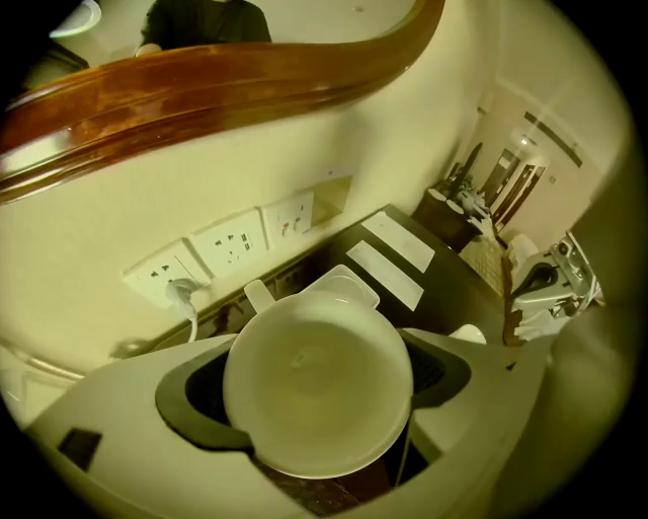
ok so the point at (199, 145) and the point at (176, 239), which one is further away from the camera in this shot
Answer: point at (176, 239)
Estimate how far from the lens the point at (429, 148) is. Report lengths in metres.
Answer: 0.481
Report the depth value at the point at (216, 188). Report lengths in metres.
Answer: 0.137
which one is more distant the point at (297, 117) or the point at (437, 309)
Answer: point at (437, 309)
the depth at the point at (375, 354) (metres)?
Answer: 0.083
